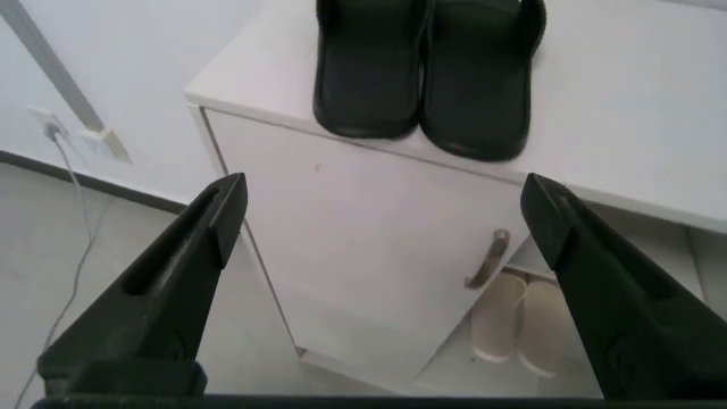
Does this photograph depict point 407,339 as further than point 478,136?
Yes

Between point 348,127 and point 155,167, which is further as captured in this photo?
point 155,167

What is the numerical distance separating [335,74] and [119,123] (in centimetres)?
81.0

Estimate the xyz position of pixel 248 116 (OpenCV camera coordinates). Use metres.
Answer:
(-0.085, -0.064, 0.276)

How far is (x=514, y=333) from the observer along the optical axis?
639mm

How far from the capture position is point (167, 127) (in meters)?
0.834

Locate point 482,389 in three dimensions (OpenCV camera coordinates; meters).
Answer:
(0.257, 0.405, 0.798)

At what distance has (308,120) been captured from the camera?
26.7cm

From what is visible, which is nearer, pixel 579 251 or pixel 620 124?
pixel 579 251

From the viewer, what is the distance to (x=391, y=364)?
74.0 centimetres

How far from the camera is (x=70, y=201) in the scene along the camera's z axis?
3.790 ft

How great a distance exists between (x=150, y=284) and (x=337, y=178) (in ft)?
0.758

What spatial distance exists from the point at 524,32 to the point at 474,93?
0.083 metres

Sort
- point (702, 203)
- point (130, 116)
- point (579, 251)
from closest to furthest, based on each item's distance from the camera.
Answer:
point (579, 251)
point (702, 203)
point (130, 116)

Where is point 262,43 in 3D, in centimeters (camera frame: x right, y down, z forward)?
(-8.6, -13.6, 31.8)

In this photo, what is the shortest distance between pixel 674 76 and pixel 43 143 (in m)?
1.395

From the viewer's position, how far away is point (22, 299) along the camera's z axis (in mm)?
1011

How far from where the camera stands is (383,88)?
0.277 metres

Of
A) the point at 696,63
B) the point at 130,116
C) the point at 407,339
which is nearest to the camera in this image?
the point at 696,63

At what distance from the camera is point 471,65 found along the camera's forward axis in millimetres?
298

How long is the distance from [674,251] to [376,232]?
446 millimetres

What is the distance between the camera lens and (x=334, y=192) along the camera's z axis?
324mm

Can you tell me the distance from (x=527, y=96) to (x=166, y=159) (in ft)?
2.944
